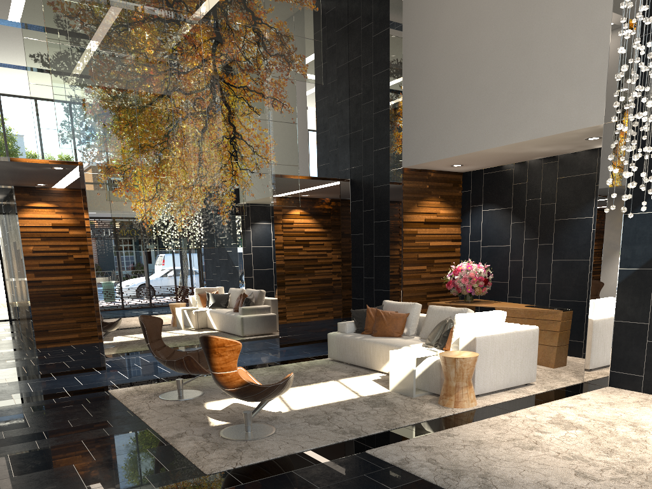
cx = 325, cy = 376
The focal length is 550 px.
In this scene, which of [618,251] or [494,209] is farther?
[494,209]

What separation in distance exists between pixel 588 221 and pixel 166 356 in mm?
5787

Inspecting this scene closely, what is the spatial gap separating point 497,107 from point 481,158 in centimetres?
98

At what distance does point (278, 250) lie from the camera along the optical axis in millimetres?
12247

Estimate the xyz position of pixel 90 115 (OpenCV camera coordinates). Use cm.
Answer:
(-274, -303, 637)

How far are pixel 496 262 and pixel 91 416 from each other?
6.43m

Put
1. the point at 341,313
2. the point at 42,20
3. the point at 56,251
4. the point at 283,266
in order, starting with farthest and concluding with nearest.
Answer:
the point at 341,313, the point at 283,266, the point at 56,251, the point at 42,20

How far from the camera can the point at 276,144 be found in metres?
7.69

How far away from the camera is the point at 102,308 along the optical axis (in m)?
7.67

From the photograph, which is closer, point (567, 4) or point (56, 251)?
point (567, 4)

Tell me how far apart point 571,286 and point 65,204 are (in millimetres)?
8549

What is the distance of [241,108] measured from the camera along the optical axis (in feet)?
24.1

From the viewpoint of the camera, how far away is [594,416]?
507 centimetres

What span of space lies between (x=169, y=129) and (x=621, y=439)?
616 centimetres

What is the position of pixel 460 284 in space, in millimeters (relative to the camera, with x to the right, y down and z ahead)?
(2043, -1397, 8328)

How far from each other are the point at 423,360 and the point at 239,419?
2110 millimetres

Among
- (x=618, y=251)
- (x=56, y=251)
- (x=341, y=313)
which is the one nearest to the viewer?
(x=618, y=251)

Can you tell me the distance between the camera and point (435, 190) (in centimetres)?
885

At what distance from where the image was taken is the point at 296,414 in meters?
5.36

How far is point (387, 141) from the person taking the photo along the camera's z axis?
8.61 meters

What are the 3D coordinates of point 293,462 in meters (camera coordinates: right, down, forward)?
(-0.25, 0.65, 4.15)

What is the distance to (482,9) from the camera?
683cm

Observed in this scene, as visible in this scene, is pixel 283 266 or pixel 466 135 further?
pixel 283 266
